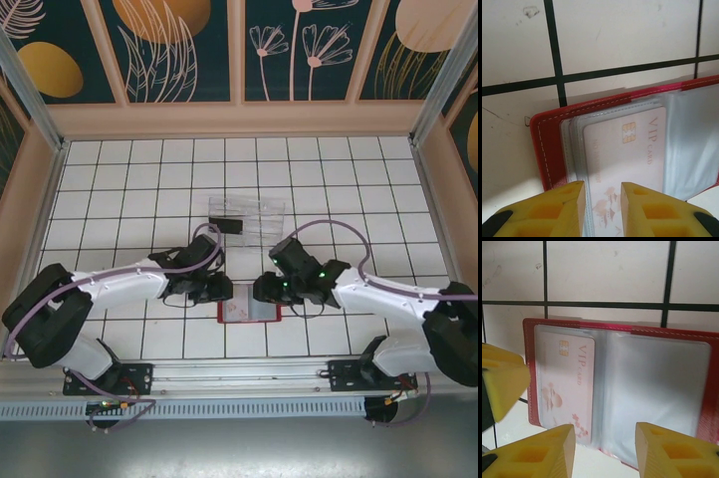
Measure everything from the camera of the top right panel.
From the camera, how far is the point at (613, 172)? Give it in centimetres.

11 centimetres

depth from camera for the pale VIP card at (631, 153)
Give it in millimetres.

106 millimetres

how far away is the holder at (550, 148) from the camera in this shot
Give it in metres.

0.09 metres

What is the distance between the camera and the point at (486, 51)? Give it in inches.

3 inches

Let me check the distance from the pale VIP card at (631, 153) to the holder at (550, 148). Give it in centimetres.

4 centimetres

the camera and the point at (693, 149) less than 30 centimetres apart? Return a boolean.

True

